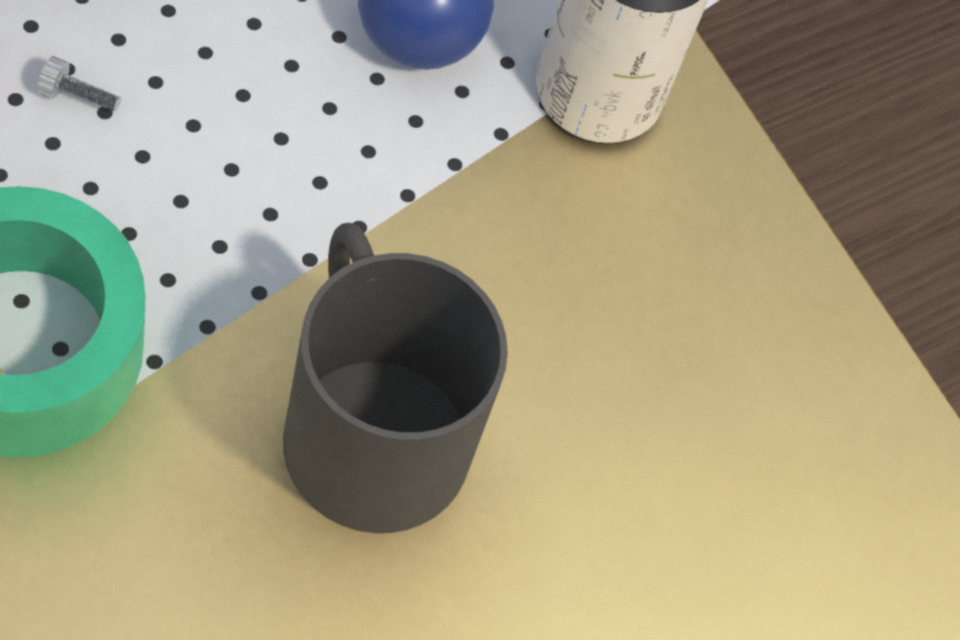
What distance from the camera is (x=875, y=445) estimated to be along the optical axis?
1.047 m

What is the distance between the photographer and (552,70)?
107.4 centimetres

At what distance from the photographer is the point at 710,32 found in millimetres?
2117

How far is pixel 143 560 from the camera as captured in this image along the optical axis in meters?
0.966

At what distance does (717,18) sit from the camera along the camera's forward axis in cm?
212.6

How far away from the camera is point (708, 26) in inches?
83.47

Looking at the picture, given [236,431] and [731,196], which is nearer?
[236,431]

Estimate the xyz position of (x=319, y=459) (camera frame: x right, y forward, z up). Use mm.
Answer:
(-69, 945, -60)

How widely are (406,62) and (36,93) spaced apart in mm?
179

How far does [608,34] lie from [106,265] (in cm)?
25.2

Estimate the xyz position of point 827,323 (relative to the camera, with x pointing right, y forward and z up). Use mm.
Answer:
(169, 1074, -2)

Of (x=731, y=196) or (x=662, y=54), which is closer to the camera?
(x=662, y=54)

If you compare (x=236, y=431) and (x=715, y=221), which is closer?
(x=236, y=431)

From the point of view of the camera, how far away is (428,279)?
94.8 cm

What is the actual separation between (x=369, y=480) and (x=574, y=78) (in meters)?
0.239

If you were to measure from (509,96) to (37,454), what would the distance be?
300 mm

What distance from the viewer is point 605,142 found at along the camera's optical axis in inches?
43.14
